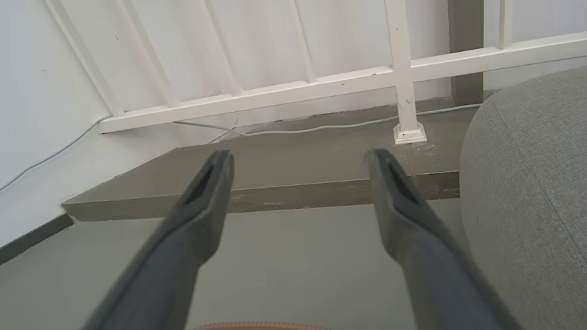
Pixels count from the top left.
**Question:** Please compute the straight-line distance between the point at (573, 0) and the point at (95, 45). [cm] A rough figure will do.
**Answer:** 120 cm

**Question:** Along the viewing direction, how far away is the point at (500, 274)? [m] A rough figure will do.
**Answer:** 0.34 m

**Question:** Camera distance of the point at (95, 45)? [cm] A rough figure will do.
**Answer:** 88 cm

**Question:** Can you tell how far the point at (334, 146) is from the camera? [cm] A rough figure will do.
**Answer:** 87 cm

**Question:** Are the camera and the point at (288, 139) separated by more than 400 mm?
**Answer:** Yep

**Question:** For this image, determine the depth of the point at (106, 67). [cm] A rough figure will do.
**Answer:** 91 cm

